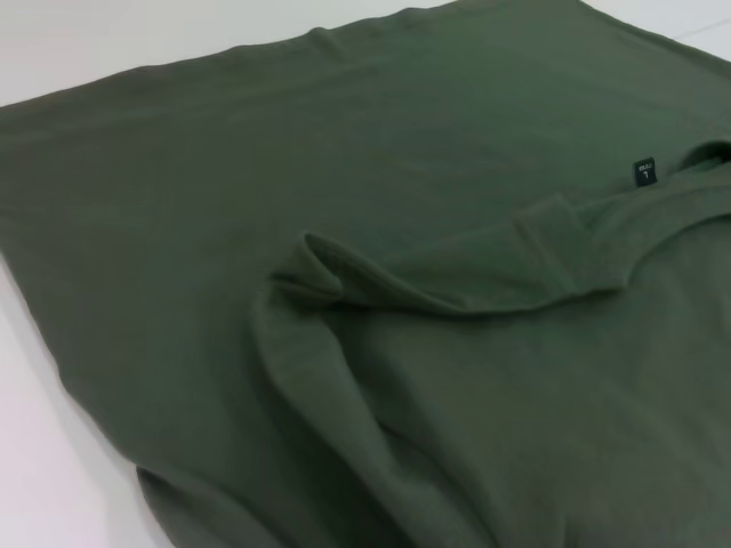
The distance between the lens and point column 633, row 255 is 35 cm.
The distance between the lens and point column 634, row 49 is 54 cm.
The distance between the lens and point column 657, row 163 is 42 cm.
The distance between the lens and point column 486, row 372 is 28 cm.
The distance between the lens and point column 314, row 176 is 39 cm.
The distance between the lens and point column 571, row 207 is 38 cm.
